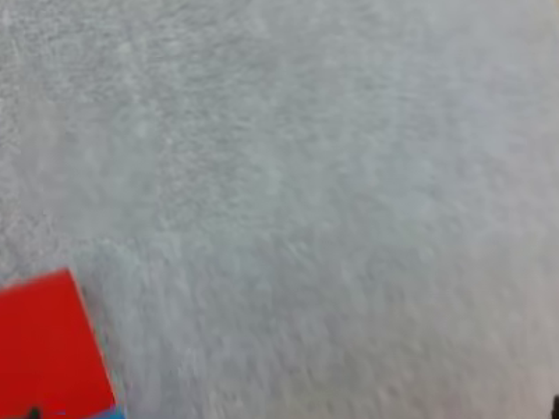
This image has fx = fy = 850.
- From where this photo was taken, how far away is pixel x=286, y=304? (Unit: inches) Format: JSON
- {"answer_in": 11.7}
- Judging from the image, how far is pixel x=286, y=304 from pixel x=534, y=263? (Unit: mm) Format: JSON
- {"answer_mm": 114}
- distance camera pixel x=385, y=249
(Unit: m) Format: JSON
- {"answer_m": 0.320}
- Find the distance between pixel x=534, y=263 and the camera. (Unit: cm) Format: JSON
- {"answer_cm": 34.9}
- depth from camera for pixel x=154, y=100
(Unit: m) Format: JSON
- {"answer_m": 0.293}
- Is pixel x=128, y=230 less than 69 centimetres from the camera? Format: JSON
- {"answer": true}
